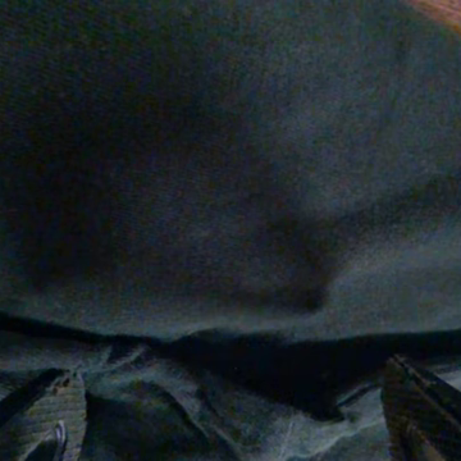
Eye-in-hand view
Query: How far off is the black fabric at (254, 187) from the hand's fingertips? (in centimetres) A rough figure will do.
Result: 4
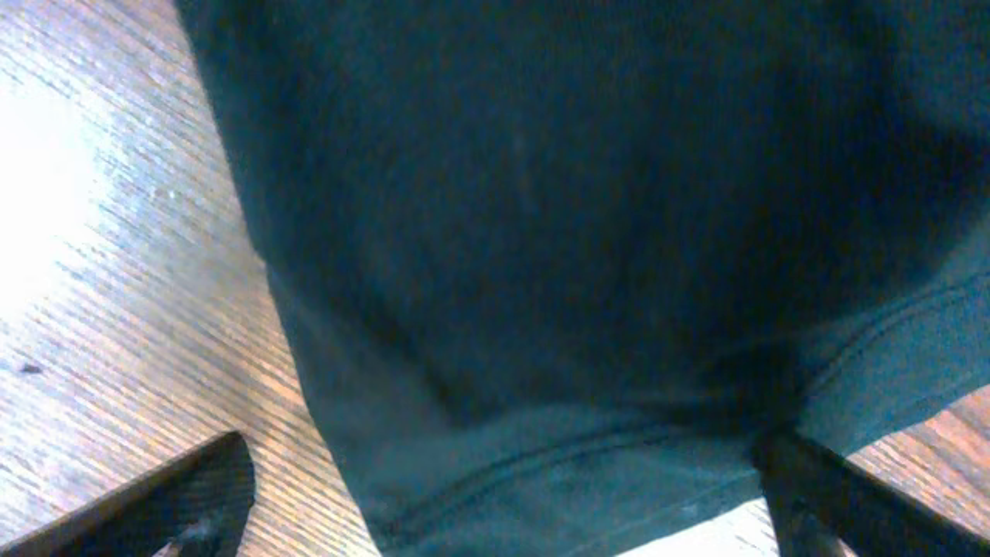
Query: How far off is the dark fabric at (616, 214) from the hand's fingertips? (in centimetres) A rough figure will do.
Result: 5
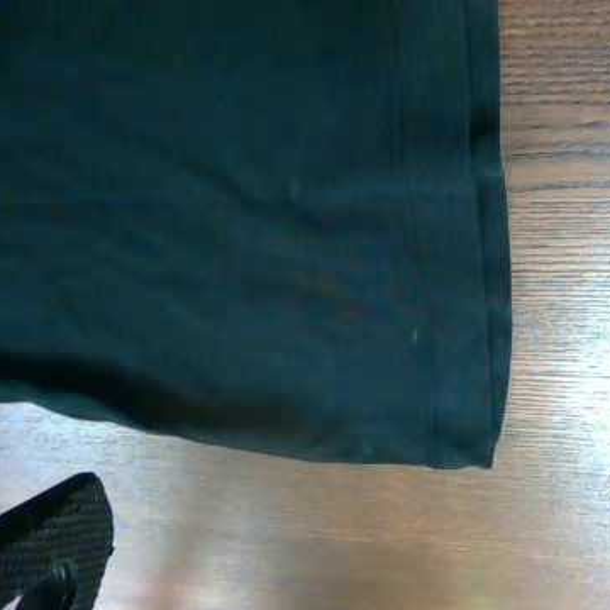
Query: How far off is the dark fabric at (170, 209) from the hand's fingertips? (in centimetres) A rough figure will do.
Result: 15
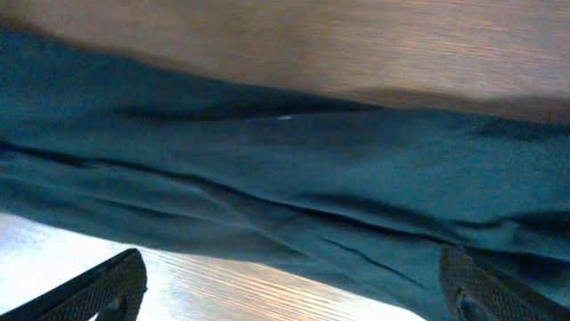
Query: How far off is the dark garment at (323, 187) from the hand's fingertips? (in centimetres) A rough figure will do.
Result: 8
